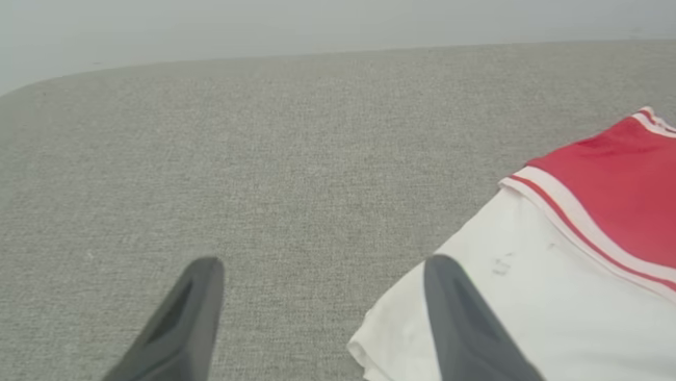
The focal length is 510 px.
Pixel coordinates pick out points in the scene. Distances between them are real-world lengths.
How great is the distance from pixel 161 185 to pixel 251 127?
0.238 feet

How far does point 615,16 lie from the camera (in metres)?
0.573

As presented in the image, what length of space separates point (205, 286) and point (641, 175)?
0.701 ft

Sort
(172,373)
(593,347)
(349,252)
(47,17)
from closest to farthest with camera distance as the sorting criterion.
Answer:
(172,373) < (593,347) < (349,252) < (47,17)

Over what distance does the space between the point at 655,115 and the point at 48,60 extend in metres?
0.650

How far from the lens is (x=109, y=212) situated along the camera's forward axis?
0.901ft

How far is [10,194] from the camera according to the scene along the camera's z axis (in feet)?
0.993

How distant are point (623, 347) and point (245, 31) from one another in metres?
0.536

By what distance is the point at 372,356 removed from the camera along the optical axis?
187 millimetres

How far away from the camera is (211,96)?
1.254 feet

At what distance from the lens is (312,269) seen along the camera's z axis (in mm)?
229

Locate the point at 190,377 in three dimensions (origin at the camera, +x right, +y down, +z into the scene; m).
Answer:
(-0.024, 0.030, 0.079)

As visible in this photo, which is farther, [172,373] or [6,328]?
[6,328]

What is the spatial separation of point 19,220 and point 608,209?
300mm

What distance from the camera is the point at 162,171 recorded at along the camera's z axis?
11.83 inches

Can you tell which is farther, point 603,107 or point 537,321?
point 603,107

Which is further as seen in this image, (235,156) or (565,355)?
(235,156)

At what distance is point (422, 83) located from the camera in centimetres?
37.2

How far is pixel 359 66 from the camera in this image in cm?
41.2

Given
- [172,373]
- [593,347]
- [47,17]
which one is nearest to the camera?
[172,373]

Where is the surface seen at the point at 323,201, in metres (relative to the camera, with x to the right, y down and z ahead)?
(-0.008, 0.006, 0.264)

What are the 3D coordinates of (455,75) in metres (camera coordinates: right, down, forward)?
(0.085, -0.084, 0.381)

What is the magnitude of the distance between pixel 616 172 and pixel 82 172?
0.968ft
